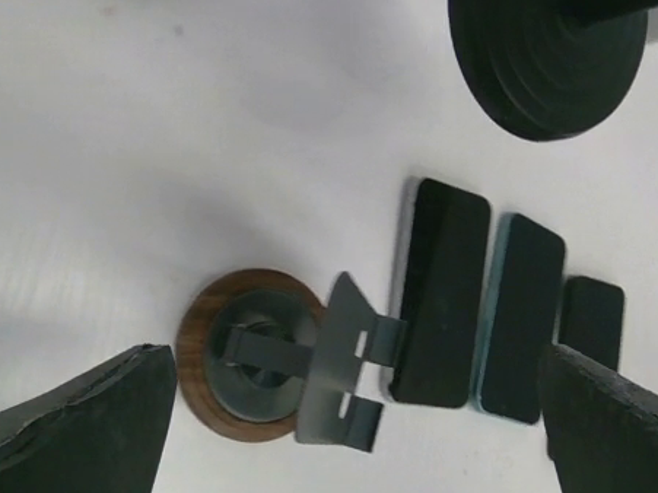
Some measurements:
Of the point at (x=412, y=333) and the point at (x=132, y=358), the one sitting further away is the point at (x=412, y=333).
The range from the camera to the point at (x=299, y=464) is fourteen inches.
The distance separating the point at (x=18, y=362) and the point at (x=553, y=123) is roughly ten inches.
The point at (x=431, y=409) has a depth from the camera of sixteen inches.
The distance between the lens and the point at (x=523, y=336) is eighteen inches.
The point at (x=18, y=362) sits eleven inches from the camera.
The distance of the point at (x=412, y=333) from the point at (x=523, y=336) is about four inches.
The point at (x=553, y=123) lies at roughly eleven inches from the camera.
